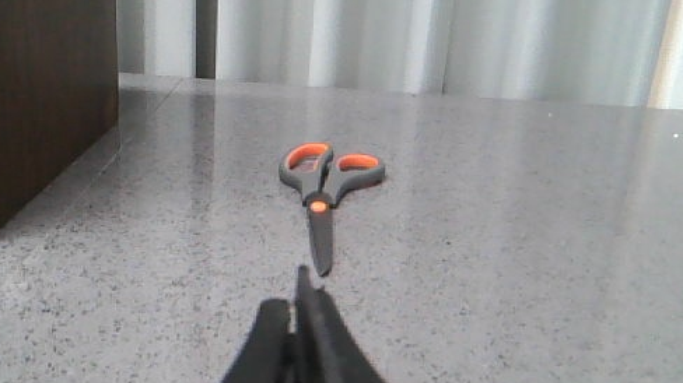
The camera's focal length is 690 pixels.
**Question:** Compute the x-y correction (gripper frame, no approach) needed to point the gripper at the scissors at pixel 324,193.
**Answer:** Right: 0.8 inches; down: 4.4 inches

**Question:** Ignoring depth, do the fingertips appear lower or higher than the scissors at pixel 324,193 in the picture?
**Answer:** Lower

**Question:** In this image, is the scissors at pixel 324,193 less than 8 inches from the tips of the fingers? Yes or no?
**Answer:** No

